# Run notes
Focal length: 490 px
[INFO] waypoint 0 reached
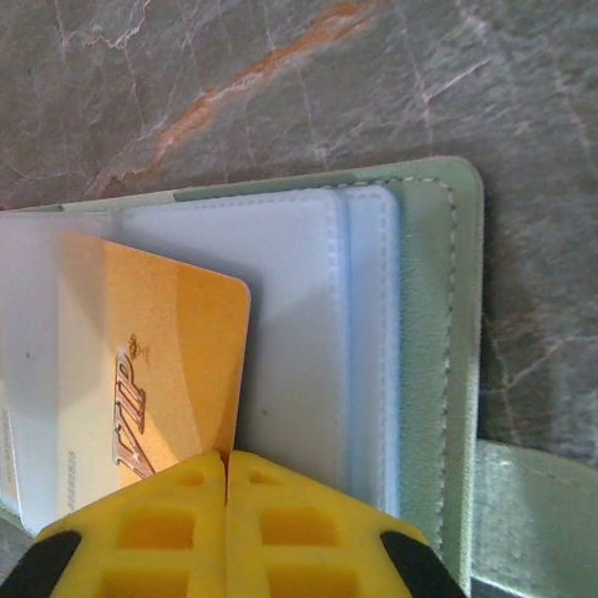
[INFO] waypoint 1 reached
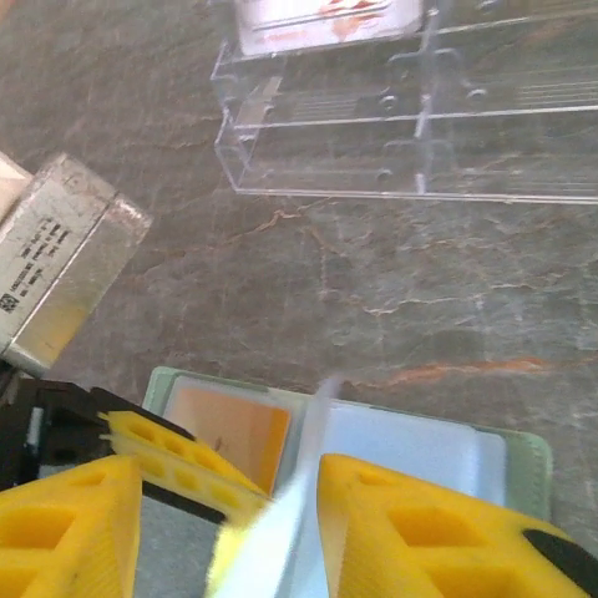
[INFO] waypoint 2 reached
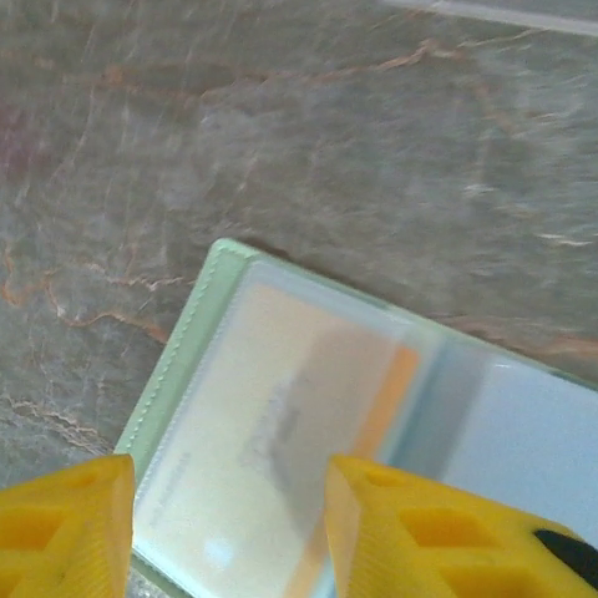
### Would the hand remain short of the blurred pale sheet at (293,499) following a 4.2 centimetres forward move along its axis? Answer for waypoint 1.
yep

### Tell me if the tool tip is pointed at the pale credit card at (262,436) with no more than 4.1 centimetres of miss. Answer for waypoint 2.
yep

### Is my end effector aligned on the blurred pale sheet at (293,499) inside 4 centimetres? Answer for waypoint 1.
nope

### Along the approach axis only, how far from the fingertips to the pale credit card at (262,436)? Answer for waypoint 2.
approximately 4.3 centimetres

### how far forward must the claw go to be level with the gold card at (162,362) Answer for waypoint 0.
approximately 1.4 centimetres

